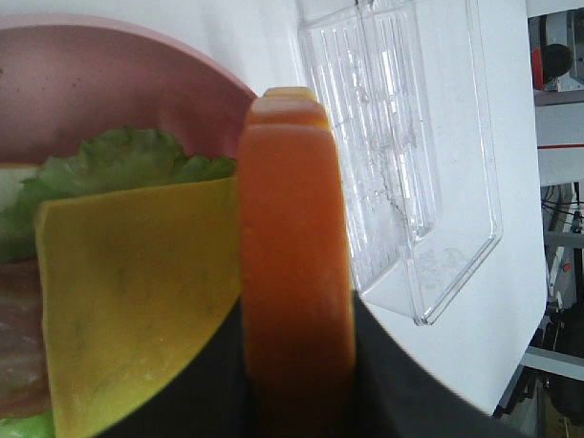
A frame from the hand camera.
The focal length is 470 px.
Input: closest to cam between pixel (26, 328) and pixel (541, 158)?
Output: Pixel (26, 328).
Input: Between pixel (121, 167) and pixel (553, 126), which is nearer the lens?
Output: Pixel (121, 167).
Input: Tell me the distance from the viewpoint to pixel (102, 273). (Unit: centimetres)
Output: 14.7 centimeters.
Input: Measured from the camera, is pixel (396, 279) farther than pixel (543, 383)?
Output: No.
